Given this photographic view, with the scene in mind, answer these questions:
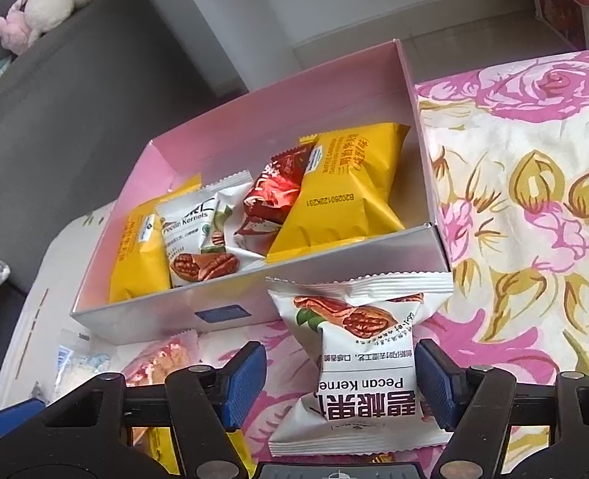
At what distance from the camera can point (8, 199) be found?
0.517 m

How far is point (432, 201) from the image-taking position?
17.1cm

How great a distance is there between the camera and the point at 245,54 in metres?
0.785

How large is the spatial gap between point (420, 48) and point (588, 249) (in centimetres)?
99.8

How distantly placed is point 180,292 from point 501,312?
0.163m

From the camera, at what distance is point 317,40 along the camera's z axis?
1.095 m

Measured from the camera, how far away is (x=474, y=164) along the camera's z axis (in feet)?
0.779

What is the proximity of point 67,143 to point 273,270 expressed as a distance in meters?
0.621

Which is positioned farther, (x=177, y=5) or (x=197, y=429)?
(x=177, y=5)

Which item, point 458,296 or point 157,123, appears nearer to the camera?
point 458,296

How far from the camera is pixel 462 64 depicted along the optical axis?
34.35 inches

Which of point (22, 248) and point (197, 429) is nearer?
point (197, 429)

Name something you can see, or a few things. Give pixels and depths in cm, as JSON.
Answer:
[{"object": "pecan pack", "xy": [360, 355], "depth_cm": 12.4}, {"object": "pink box", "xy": [251, 310], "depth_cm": 22.5}]

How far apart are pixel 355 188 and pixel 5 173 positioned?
57.3 cm

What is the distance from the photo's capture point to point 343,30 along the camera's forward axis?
1067 mm

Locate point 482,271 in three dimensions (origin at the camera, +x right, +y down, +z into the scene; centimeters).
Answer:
(9.2, 1.6, 19.0)

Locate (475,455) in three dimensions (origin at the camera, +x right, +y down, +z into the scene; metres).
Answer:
(0.029, 0.036, 0.057)

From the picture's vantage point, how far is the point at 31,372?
333 millimetres
